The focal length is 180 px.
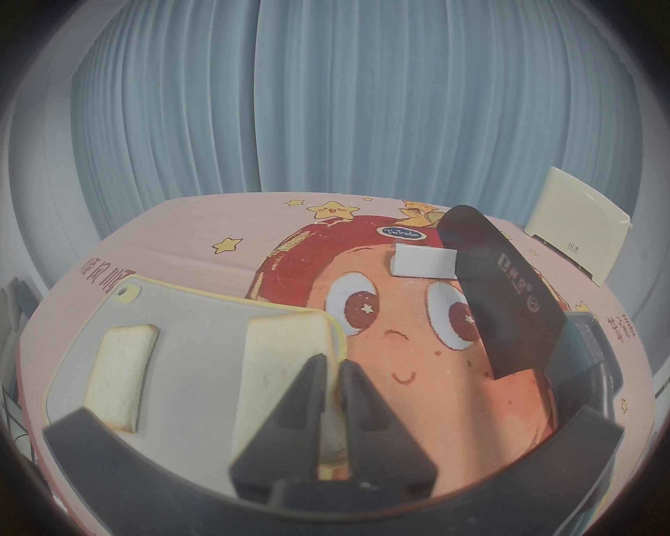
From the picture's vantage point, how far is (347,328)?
11.7 centimetres

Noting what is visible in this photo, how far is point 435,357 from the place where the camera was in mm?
99

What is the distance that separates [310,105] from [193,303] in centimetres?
85.6

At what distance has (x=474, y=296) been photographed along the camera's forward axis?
0.385ft

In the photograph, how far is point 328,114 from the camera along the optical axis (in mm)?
627

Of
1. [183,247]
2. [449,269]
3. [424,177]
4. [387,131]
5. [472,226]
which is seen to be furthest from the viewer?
[424,177]

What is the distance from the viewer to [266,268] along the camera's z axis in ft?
0.543

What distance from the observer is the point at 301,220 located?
0.254 meters

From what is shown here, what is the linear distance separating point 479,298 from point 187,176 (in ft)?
4.658

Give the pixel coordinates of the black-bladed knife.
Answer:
(503,293)

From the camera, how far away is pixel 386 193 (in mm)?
795

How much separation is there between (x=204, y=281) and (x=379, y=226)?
0.219 metres

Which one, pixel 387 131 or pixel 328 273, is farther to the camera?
pixel 387 131

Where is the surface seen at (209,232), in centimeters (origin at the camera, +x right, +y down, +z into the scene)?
(-18.1, -5.1, 22.6)

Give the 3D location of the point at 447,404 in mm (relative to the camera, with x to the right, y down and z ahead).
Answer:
(62, 76, 76)

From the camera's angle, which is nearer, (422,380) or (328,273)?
(422,380)

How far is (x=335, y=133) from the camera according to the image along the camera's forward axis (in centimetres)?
67.2

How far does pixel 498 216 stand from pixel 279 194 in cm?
108.5
